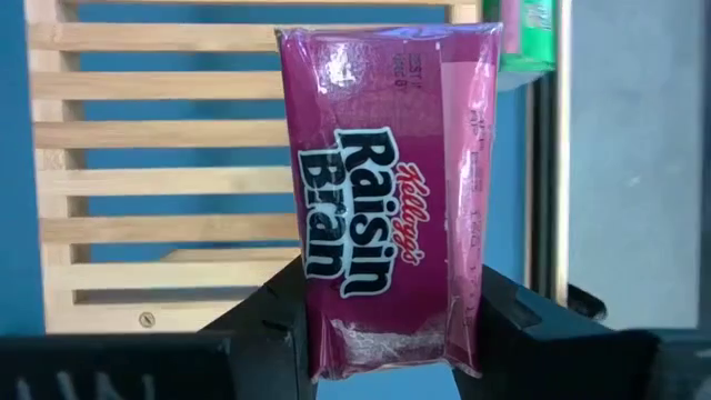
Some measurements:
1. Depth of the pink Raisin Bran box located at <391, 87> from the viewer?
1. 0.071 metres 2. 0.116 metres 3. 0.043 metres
1
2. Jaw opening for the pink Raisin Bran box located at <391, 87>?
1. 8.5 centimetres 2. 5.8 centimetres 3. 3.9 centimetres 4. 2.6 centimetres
3
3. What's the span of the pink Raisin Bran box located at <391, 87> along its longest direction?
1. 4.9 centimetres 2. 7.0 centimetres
2
